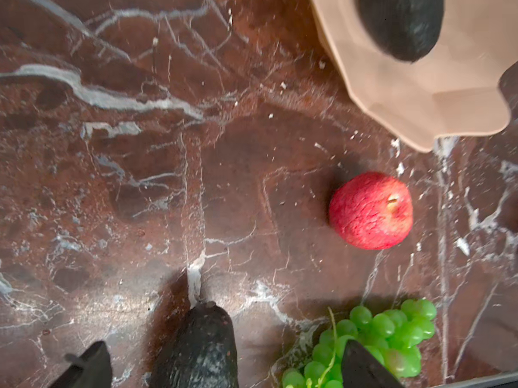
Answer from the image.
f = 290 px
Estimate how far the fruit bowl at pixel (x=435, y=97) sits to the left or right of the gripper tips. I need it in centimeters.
Right by 18.8cm
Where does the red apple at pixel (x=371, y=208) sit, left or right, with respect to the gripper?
Right
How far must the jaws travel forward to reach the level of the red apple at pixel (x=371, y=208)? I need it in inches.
Approximately 4.8in
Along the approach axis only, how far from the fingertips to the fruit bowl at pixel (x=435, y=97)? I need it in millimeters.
Approximately 198mm
